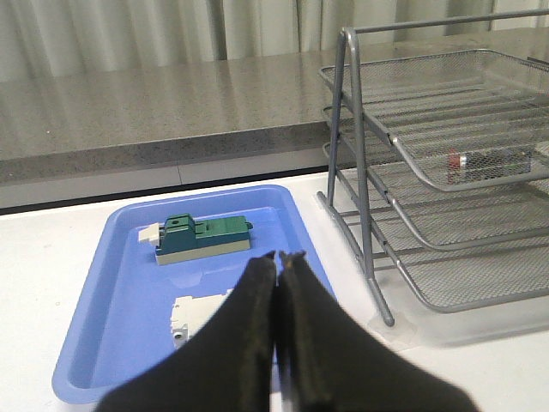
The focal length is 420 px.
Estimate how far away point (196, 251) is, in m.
0.531
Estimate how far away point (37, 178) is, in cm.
68.9
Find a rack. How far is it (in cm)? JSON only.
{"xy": [443, 133], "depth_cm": 45.9}
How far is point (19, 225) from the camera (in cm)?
66.2
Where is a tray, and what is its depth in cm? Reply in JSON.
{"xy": [118, 335], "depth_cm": 43.7}
